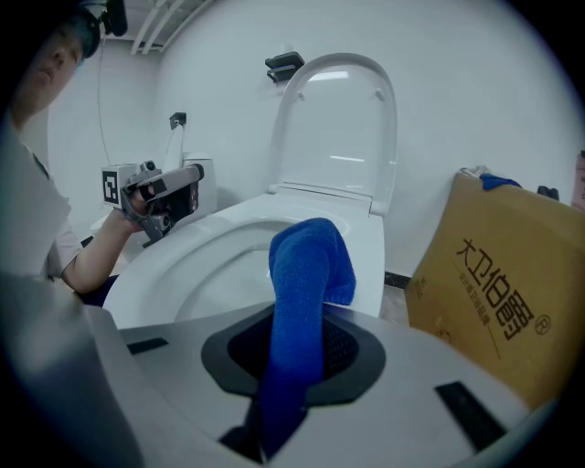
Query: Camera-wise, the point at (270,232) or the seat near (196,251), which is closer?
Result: It's the seat near (196,251).
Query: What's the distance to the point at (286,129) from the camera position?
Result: It's about 0.414m away.
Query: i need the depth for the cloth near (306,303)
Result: I'd say 0.075m.
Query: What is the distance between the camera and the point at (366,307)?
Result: The point at (366,307) sits about 0.113m away.
